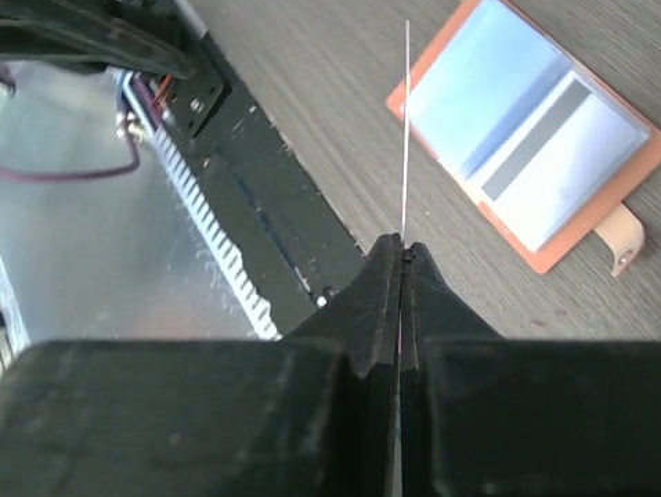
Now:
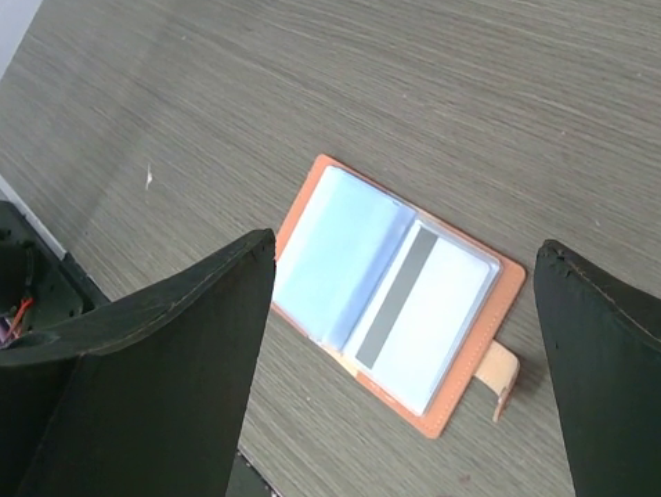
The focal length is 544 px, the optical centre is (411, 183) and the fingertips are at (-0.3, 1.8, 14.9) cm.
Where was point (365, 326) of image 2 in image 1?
[496, 162]
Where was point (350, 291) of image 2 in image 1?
[488, 129]
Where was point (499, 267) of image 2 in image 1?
[648, 137]
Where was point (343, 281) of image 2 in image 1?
[482, 117]
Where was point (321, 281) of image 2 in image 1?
[459, 112]
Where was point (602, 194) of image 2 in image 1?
out of view
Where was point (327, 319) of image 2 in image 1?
[459, 149]
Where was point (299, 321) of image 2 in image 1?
[430, 144]
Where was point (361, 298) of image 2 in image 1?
[497, 136]
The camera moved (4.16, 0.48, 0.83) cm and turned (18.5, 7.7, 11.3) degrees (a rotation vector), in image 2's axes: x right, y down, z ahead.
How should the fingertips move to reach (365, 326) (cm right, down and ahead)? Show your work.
Match in image 1: (496, 162)
Lens distortion: small
Corrected for the turn = (496, 162) rotated by (-18.5, -7.7, -11.3) degrees = (436, 331)
Parallax in x = 436 - 365 = 71 px
Pixels from centre = 436 - 411 = 25 px
Depth = (focal length * move right - pixels from centre * move ahead) / parallax = (544 * 4.16 - 25 * 0.83) / 71 = (2263.04 - 20.75) / 71 = 2242.29 / 71 = 31.6 cm
Right of the camera = (x - centre x) * depth / focal length = (365 - 411) * 31.6 / 544 = -2.7 cm
Down from the camera = (y - centre y) * depth / focal length = (326 - 183) * 31.6 / 544 = 8.3 cm
From the fingertips = (right, down, depth) - fingertips = (-2.7, 8.3, 31.6) - (-0.3, 1.8, 14.9) = (-2.4, 6.5, 16.7) cm
Between the fingers? no
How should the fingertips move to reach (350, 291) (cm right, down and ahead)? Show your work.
Match in image 1: (488, 129)
Lens distortion: small
Corrected for the turn = (488, 129) rotated by (-18.5, -7.7, -11.3) degrees = (420, 299)
Parallax in x = 420 - 350 = 70 px
Pixels from centre = 420 - 411 = 9 px
Depth = (focal length * move right - pixels from centre * move ahead) / parallax = (544 * 4.16 - 9 * 0.83) / 70 = (2263.04 - 7.47) / 70 = 2255.57 / 70 = 32.2 cm
Right of the camera = (x - centre x) * depth / focal length = (350 - 411) * 32.2 / 544 = -3.6 cm
Down from the camera = (y - centre y) * depth / focal length = (291 - 183) * 32.2 / 544 = 6.4 cm
From the fingertips = (right, down, depth) - fingertips = (-3.6, 6.4, 32.2) - (-0.3, 1.8, 14.9) = (-3.3, 4.6, 17.3) cm
Between the fingers? no
